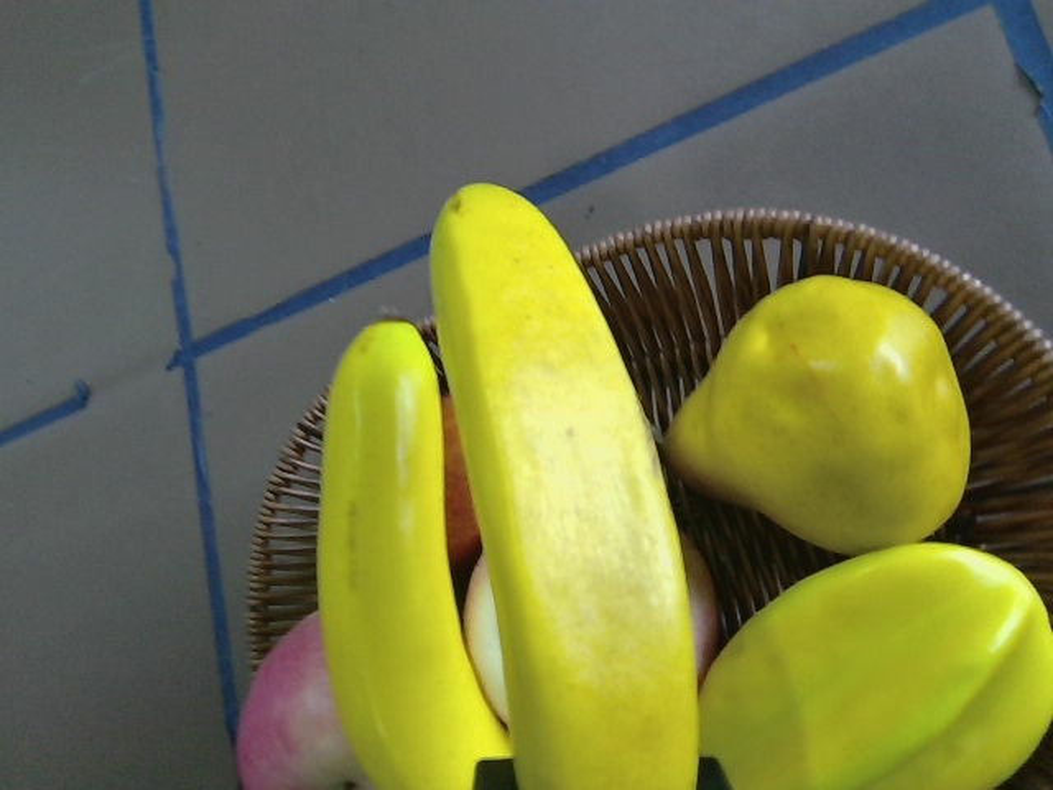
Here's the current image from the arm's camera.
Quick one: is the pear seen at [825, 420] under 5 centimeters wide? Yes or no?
No.

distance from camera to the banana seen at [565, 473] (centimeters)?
About 11.9 centimeters.

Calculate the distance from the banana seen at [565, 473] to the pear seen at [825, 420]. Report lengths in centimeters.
About 9.7 centimeters.

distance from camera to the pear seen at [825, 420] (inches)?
About 7.4 inches.

